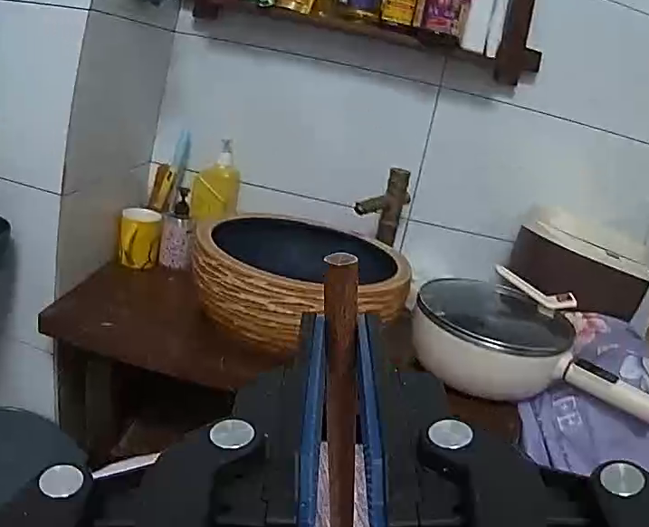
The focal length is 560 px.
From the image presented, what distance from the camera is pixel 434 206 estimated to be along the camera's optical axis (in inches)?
46.79

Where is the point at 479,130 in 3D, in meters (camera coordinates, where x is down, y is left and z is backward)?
(-0.279, -0.332, -1.132)

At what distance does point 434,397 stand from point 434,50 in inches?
40.83

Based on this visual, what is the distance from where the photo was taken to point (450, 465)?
0.074m

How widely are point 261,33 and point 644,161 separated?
0.924 m

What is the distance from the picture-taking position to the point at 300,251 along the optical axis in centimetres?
110.1

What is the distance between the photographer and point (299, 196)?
47.20 inches

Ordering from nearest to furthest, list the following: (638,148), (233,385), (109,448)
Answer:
(233,385)
(109,448)
(638,148)

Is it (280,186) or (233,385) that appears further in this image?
(280,186)

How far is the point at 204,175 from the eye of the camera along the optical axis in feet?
3.688

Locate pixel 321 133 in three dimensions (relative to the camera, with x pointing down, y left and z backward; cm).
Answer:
(-27.4, 0.6, -115.5)

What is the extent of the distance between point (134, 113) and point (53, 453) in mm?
662

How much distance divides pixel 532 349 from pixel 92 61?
82.2 centimetres

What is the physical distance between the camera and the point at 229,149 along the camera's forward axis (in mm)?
1141

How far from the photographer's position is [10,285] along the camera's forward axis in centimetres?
87.7

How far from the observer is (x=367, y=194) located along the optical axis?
1188mm

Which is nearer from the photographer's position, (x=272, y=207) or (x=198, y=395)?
(x=198, y=395)

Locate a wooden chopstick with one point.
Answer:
(342,479)
